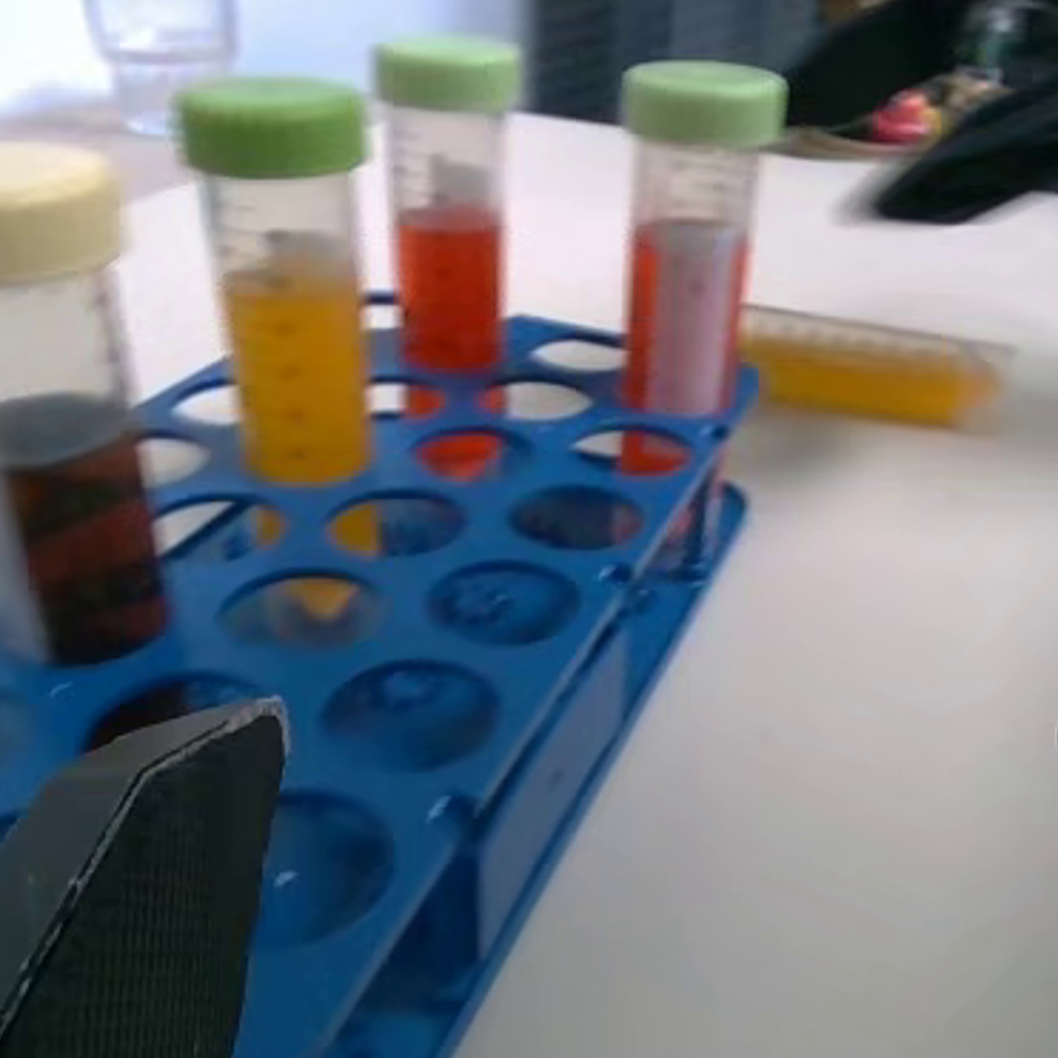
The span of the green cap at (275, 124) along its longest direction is 33mm.
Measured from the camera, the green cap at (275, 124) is 201mm away.
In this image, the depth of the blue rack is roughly 188mm.
